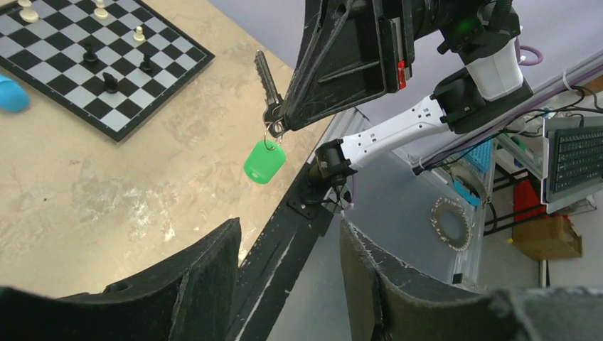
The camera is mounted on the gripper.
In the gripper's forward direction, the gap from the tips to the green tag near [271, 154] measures 0.06 m.
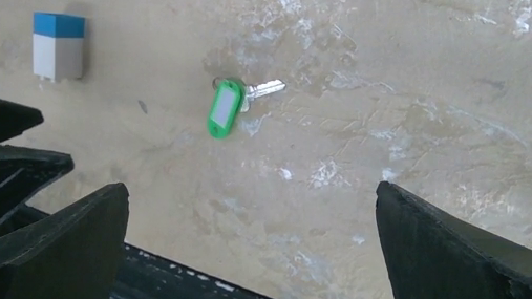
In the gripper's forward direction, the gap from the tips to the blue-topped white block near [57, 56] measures 0.26 m.
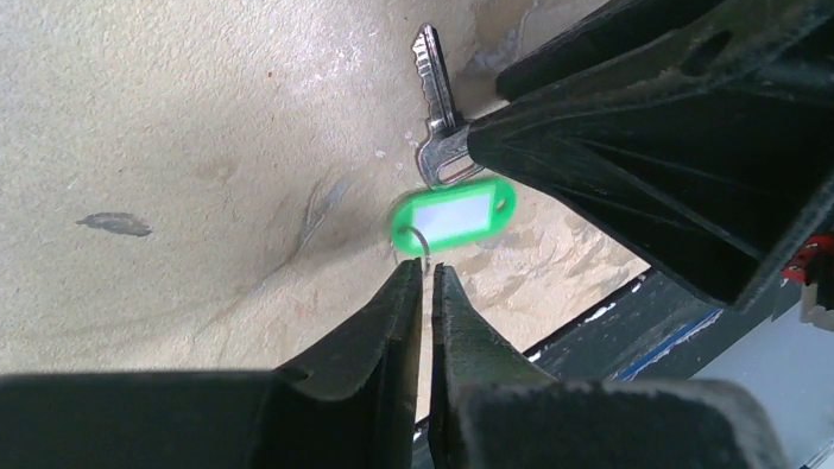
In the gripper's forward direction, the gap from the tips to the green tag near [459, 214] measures 0.03 m.
